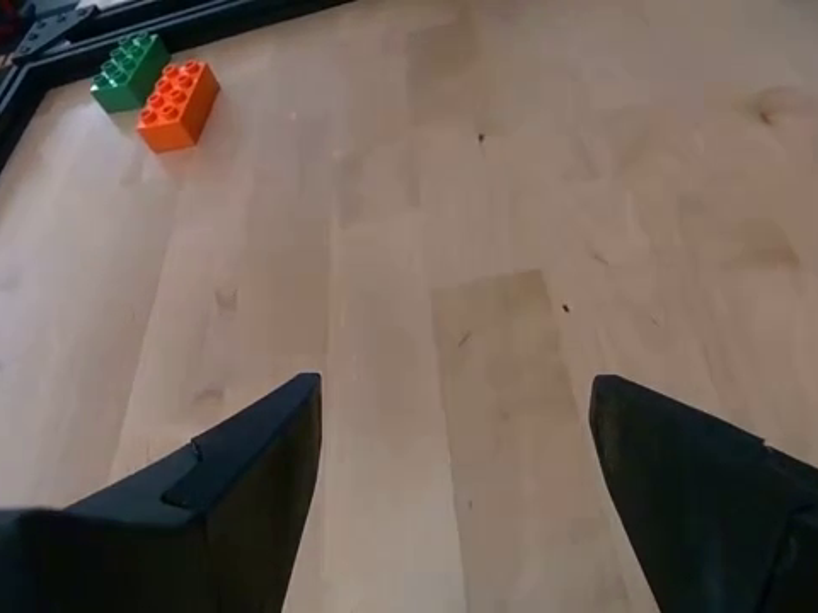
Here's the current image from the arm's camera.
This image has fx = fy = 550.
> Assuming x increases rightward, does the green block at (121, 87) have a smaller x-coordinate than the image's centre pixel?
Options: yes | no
yes
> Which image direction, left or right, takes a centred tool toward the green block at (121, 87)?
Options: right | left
left
